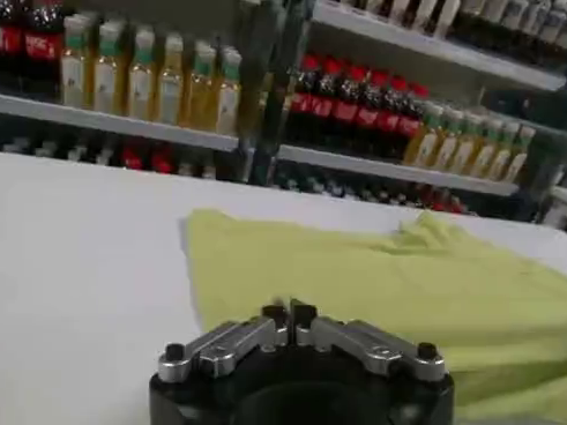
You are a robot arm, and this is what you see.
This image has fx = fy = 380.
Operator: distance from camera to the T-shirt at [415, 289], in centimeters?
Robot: Around 39.9 centimeters.
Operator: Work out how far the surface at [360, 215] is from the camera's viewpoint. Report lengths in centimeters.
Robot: Around 54.3 centimeters.
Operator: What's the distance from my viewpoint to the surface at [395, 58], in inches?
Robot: Around 53.6 inches.
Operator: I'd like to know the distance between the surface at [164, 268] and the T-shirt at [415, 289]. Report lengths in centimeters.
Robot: Around 25.2 centimeters.
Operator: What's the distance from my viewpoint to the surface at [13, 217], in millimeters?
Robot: Around 314 millimeters.
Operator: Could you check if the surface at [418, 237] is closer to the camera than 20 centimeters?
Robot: No.
